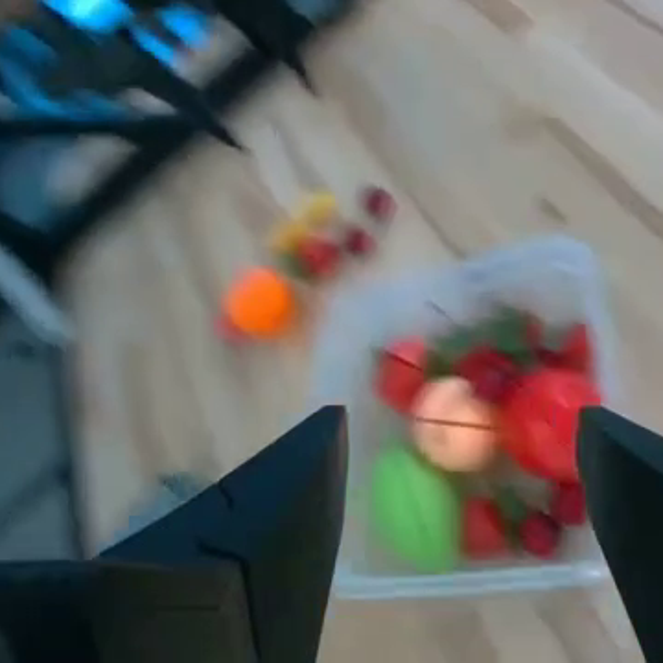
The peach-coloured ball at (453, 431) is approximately 44 mm in width.
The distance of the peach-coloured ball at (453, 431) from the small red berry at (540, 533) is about 68 mm.
